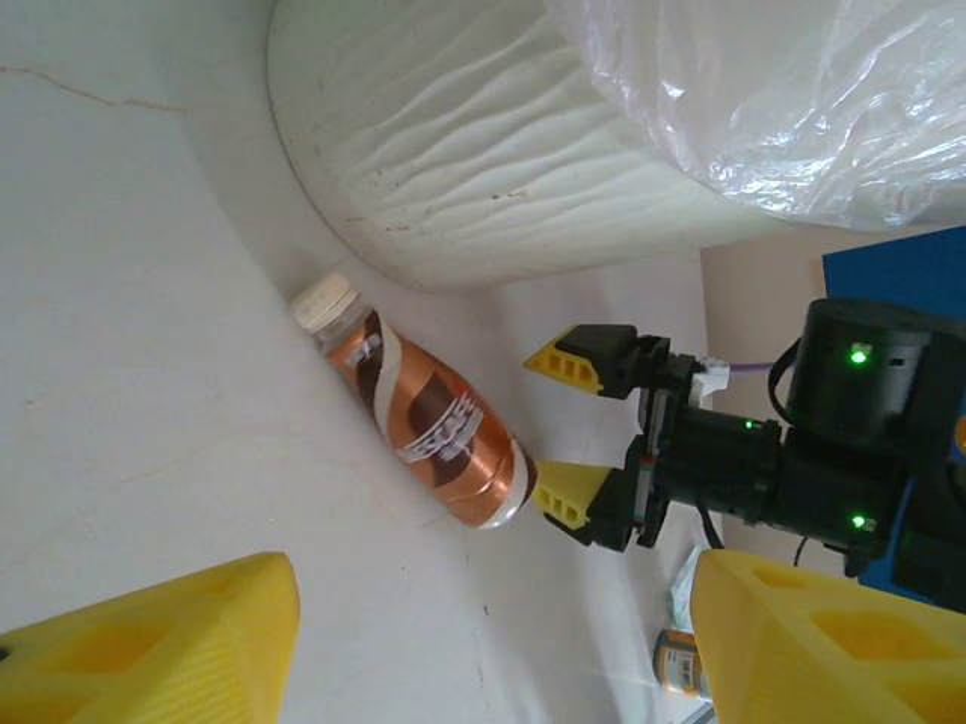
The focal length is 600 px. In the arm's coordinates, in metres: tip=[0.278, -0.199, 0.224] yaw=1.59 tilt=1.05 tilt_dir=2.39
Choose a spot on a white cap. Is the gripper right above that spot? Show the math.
White cap: pixel (320, 305)
Where the gripper would land: (75, 536)
Offset right in the picture ≈ 0.089 m
Offset up in the picture ≈ 0.110 m
Picture right, in the arm's axes = (cos(yaw), sin(yaw)) = (cos(1.59), sin(1.59)) = (-0.019, 1.000)
Picture up, in the arm's axes = (-sin(yaw), cos(yaw)) = (-1.000, -0.019)
Move = offset right × picture right + offset up × picture up = 0.089 × (-0.019, 1.000) + 0.110 × (-1.000, -0.019) = (-0.112, 0.087) m
Target = tip + move = (0.278, -0.199) + (-0.112, 0.087) = (0.166, -0.112) m
Distance to move = √((-0.112)² + 0.087²) = 0.142 m
Lined up (within 0.02 m)? 0.142 ≥ 0.02, so no
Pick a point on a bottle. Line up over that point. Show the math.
Bottle: pixel (447, 436)
Where the gripper would land: (75, 536)
Offset right in the picture ≈ 0.150 m
Offset up in the picture ≈ 0.045 m
Picture right, in the arm's axes = (cos(yaw), sin(yaw)) = (cos(1.59), sin(1.59)) = (-0.019, 1.000)
Picture up, in the arm's axes = (-sin(yaw), cos(yaw)) = (-1.000, -0.019)
Move = offset right × picture right + offset up × picture up = 0.150 × (-0.019, 1.000) + 0.045 × (-1.000, -0.019) = (-0.048, 0.149) m
Target = tip + move = (0.278, -0.199) + (-0.048, 0.149) = (0.230, -0.050) m
Distance to move = √((-0.048)² + 0.149²) = 0.157 m
Already lined up (within 0.02 m)? 0.157 ≥ 0.02, so no
